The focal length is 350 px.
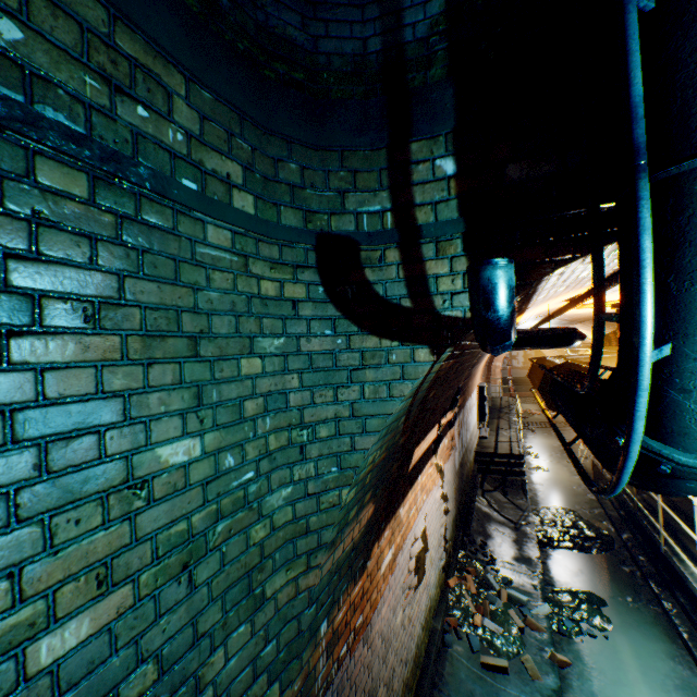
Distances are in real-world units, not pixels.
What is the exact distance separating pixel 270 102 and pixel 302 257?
0.77 m

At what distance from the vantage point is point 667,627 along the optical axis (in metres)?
5.18

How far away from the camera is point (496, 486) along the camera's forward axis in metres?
9.91

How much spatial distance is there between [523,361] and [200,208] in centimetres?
4084

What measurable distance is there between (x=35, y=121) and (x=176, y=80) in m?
0.64

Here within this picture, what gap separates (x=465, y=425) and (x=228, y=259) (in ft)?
28.7

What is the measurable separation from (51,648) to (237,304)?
1179mm

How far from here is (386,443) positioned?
7.66ft

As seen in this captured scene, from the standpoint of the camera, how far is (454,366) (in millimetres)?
3389

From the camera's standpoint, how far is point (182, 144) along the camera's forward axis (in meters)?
1.33

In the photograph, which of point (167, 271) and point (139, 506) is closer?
point (139, 506)

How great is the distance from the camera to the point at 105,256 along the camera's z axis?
1041 mm

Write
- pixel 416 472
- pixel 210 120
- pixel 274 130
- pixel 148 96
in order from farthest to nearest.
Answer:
pixel 416 472 > pixel 274 130 > pixel 210 120 > pixel 148 96

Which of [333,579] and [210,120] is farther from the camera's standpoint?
[333,579]

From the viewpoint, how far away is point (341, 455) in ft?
6.22

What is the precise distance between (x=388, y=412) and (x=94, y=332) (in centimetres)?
138

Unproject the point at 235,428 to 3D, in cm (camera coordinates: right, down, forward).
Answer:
(-48, 34, 148)

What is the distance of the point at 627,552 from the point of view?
7051 millimetres

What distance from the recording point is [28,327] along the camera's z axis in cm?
86

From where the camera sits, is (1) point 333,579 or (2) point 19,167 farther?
(1) point 333,579

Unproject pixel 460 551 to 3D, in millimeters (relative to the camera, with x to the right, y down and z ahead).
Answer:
(2024, 3684, 6320)

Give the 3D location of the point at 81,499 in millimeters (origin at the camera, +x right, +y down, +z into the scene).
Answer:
(-727, 410, 948)

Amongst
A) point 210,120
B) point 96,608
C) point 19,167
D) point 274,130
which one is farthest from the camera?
point 274,130
